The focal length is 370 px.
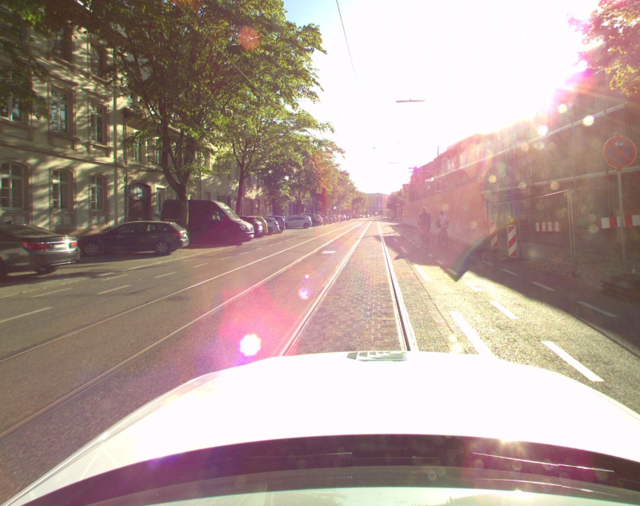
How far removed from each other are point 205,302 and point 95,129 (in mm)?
18471

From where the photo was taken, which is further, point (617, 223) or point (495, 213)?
point (495, 213)

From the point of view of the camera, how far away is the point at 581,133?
18182 millimetres

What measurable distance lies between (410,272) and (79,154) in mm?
18191

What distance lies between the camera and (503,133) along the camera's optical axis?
27908 mm

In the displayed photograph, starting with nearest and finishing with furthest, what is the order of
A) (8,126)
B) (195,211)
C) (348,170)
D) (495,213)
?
(8,126) < (195,211) < (495,213) < (348,170)

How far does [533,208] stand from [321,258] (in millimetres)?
19241

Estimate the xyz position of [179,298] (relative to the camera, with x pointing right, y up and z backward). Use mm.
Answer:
(-2479, -783, -7245)

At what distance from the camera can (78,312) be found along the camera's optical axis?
6.64m

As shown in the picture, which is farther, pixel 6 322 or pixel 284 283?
pixel 284 283

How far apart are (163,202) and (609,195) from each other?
89.9ft

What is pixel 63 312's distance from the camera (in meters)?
6.71

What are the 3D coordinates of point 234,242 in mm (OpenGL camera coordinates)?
(-4777, 696, -22254)

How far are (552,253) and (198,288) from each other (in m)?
11.6

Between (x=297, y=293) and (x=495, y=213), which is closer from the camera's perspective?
(x=297, y=293)

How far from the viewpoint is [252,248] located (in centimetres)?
1858

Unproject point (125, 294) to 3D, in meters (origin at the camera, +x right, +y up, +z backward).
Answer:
(-3.79, -0.76, -8.08)

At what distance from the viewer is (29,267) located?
10377mm

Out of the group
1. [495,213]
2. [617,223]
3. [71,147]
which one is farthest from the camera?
[495,213]

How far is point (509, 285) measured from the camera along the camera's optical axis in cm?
734

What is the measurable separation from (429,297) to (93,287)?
295 inches

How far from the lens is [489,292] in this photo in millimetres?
6744

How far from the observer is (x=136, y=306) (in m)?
6.92
